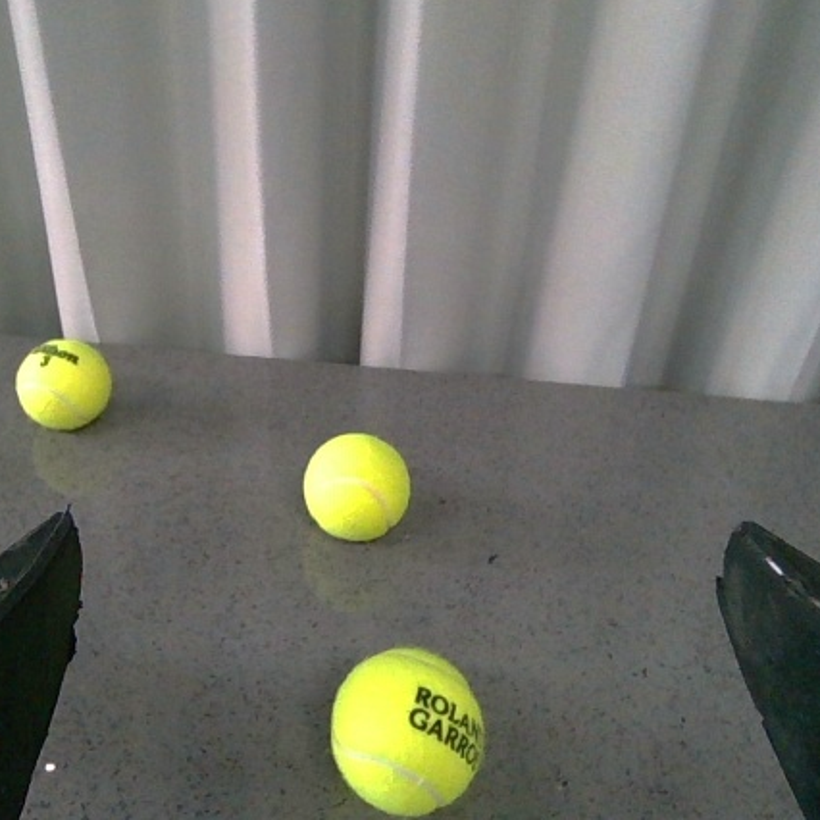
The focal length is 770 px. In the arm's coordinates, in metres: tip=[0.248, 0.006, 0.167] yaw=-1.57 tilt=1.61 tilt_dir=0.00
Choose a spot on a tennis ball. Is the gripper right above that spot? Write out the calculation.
Tennis ball: at (409, 722)
Going straight down, the gripper lands: below the picture
Gap right in the picture ≈ 0.021 m
Gap up in the picture ≈ 0.128 m
Picture right, in the arm's axes = (cos(yaw), sin(yaw)) = (cos(-1.57), sin(-1.57)) = (0.001, -1.000)
Picture up, in the arm's axes = (-sin(yaw), cos(yaw)) = (1.000, 0.001)
Move = gap right · picture right + gap up · picture up = 0.021 · (0.001, -1.000) + 0.128 · (1.000, 0.001) = (0.128, -0.021) m
New position = tip + move = (0.248, 0.006) + (0.128, -0.021) = (0.376, -0.015) m
Distance to move = √(0.128² + (-0.021)²) = 0.130 m
Lined up (within 0.02 m)? 0.130 ≥ 0.02, so no
